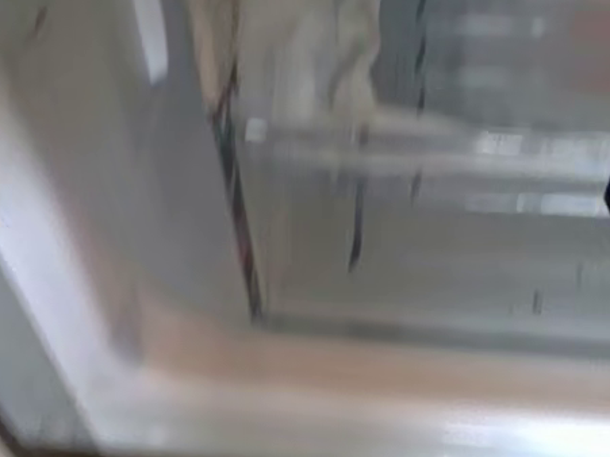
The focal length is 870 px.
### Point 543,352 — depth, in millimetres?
234 millimetres

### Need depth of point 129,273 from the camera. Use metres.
0.213 metres

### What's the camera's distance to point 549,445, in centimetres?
24.2 centimetres

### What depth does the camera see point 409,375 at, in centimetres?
23.4 centimetres

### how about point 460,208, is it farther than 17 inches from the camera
nope

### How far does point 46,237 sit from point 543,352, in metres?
0.129 metres

